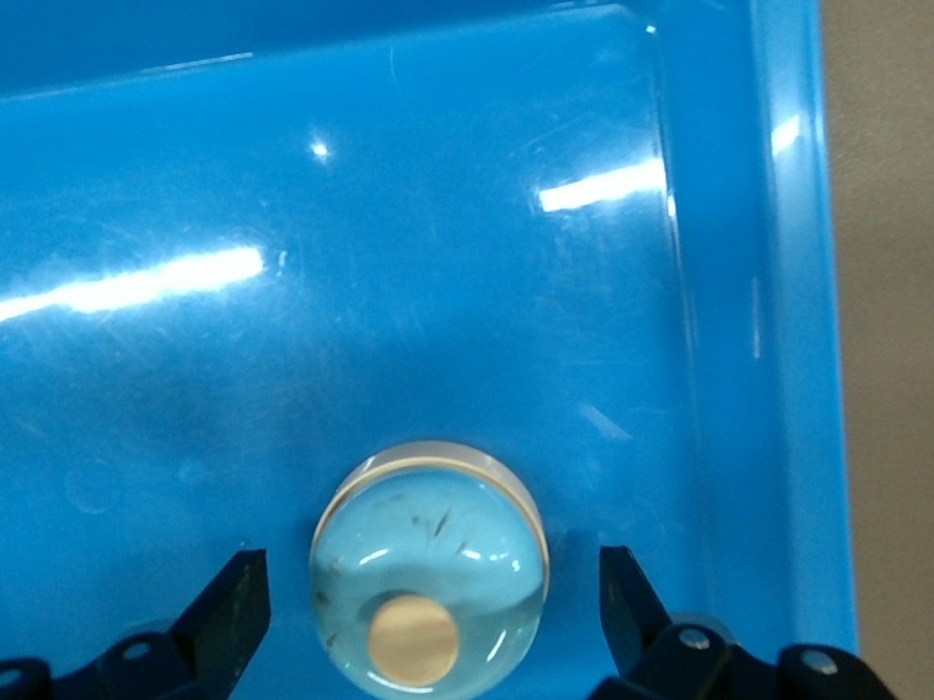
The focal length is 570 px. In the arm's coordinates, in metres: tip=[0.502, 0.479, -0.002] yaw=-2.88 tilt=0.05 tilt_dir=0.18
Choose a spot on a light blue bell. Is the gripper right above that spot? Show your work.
Light blue bell: pixel (438, 527)
Spot straight below the gripper: (433, 557)
Gap right in the picture ≈ 0.005 m
Gap up in the picture ≈ 0.023 m
Picture right, in the arm's axes = (cos(yaw), sin(yaw)) = (cos(-2.88), sin(-2.88)) = (-0.966, -0.259)
Picture up, in the arm's axes = (-sin(yaw), cos(yaw)) = (0.259, -0.966)
Move = gap right × picture right + gap up × picture up = 0.005 × (-0.966, -0.259) + 0.023 × (0.259, -0.966) = (0.001, -0.024) m
Target = tip + move = (0.502, 0.479) + (0.001, -0.024) = (0.503, 0.455) m
Length of the move = √(0.001² + (-0.024)²) = 0.024 m
Lined up (within 0.02 m)? 0.024 ≥ 0.02, so no
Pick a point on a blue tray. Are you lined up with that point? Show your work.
Blue tray: pixel (796, 292)
Spot straight below the gripper: (433, 557)
Gap right in the picture ≈ 0.083 m
Gap up in the picture ≈ 0.076 m
Picture right, in the arm's axes = (cos(yaw), sin(yaw)) = (cos(-2.88), sin(-2.88)) = (-0.966, -0.259)
Picture up, in the arm's axes = (-sin(yaw), cos(yaw)) = (0.259, -0.966)
Move = gap right × picture right + gap up × picture up = 0.083 × (-0.966, -0.259) + 0.076 × (0.259, -0.966) = (-0.060, -0.095) m
Target = tip + move = (0.502, 0.479) + (-0.060, -0.095) = (0.442, 0.384) m
Length of the move = √((-0.060)² + (-0.095)²) = 0.112 m
Lined up (within 0.02 m)? 0.112 ≥ 0.02, so no
